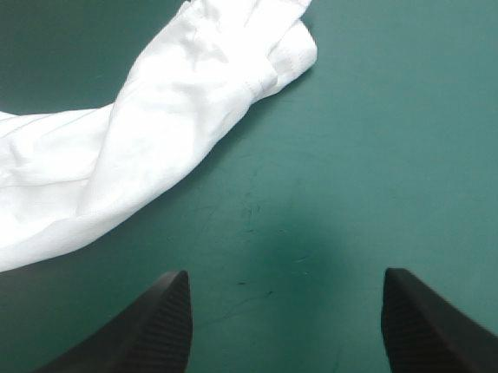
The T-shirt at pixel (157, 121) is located 200 mm from the end effector's fingertips.
